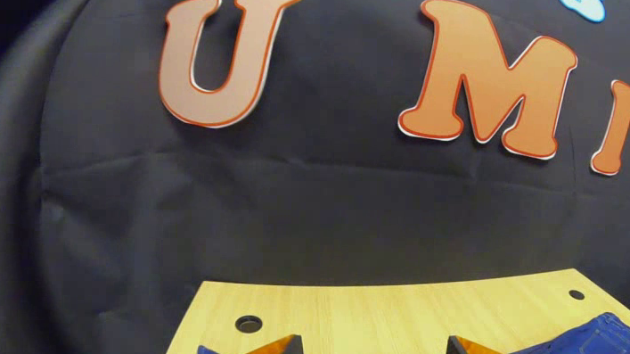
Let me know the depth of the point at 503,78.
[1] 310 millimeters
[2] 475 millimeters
[2]
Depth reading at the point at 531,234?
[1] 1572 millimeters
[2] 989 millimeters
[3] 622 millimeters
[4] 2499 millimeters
[3]
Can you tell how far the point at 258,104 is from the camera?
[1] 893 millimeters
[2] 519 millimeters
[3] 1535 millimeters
[2]
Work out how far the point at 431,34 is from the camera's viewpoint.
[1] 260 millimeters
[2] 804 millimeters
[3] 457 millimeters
[3]
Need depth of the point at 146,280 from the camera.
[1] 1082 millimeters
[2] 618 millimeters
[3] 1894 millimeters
[2]
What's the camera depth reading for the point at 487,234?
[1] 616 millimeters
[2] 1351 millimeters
[1]
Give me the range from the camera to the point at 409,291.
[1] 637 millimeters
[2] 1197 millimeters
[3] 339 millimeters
[1]
